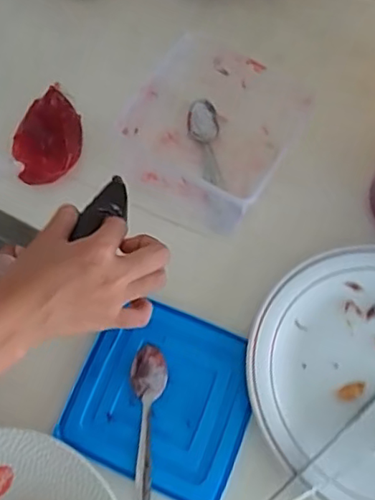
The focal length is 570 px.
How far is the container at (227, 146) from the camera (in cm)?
52.0
